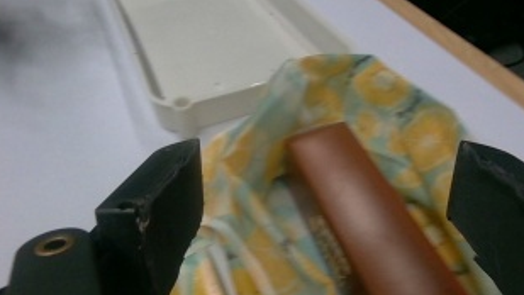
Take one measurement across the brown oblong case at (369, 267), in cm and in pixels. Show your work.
Real span ≈ 6.2 cm
Edge pixels: (340, 290), (420, 230)
Apparent span = √((420 - 340)² + (290 - 230)²) = 100 px
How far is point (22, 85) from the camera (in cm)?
36.0
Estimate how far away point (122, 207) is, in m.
0.066
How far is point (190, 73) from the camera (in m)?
0.389
